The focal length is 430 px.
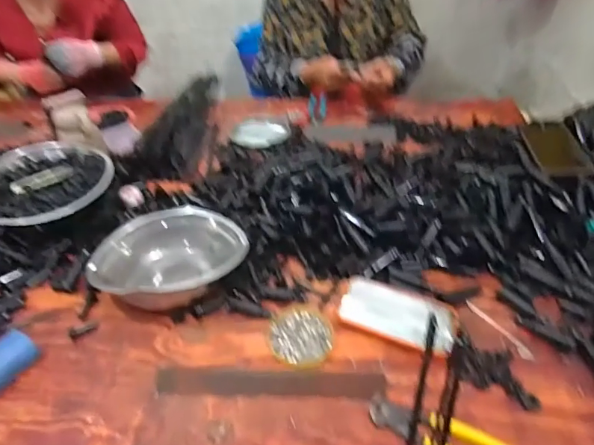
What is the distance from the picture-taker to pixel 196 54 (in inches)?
77.14

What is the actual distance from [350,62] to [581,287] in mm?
905

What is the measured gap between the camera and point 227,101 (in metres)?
1.15

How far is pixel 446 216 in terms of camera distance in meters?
0.68

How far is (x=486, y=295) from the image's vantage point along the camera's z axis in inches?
23.85

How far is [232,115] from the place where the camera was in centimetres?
106.5

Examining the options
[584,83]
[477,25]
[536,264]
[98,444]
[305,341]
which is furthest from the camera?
[477,25]

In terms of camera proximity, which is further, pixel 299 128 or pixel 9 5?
pixel 9 5

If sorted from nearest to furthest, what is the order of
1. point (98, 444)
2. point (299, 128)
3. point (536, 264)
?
1. point (98, 444)
2. point (536, 264)
3. point (299, 128)

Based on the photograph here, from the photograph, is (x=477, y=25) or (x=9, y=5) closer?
(x=9, y=5)

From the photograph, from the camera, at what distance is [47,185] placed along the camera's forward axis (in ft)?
2.43

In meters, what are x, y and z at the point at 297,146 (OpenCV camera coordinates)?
(-0.001, -0.163, 0.919)

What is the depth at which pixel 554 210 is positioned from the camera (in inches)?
27.63

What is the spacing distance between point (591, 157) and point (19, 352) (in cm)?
95.0

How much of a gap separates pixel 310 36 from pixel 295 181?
68.3 centimetres

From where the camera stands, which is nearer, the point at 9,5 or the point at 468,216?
the point at 468,216

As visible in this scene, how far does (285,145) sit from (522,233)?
1.603 ft

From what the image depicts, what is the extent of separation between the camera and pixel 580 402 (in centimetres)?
48.6

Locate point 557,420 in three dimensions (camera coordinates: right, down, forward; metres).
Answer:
(0.279, 0.213, 0.474)

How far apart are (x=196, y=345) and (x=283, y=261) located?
0.614 ft

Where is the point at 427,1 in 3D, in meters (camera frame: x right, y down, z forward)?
(0.499, -0.855, 1.677)

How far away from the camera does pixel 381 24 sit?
4.077 ft

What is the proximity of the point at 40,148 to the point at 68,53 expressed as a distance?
0.54 metres
